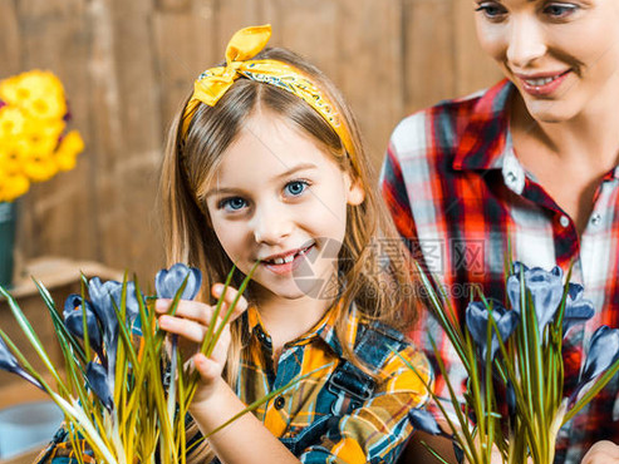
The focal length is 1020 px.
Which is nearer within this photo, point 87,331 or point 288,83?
point 87,331

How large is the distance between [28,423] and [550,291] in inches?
71.4

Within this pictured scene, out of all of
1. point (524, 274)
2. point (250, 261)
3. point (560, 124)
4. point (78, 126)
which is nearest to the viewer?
point (524, 274)

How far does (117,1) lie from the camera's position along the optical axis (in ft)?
9.76

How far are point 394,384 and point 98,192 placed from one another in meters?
1.96

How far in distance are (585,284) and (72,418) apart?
2.80ft

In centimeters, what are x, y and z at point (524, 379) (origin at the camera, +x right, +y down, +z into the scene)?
(20, 14, 94)

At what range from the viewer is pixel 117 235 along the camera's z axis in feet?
10.2

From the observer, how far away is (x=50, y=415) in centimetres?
246

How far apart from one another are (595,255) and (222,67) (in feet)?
2.04

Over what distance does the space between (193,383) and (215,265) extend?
0.41 m

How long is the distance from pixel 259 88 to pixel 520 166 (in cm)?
47

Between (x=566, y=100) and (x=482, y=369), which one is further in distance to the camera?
(x=566, y=100)

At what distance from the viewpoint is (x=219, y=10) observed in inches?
120

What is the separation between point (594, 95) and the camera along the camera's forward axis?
1446 mm

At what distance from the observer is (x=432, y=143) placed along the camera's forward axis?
160 centimetres

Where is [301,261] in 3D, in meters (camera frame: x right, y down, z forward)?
(-0.01, 0.04, 1.23)

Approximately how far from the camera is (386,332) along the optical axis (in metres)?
1.34

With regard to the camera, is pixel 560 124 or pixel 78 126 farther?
pixel 78 126

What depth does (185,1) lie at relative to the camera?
3019mm

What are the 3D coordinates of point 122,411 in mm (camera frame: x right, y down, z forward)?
(-175, 169, 971)

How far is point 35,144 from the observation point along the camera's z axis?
2543 millimetres

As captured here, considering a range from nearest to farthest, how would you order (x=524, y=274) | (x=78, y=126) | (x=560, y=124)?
(x=524, y=274), (x=560, y=124), (x=78, y=126)
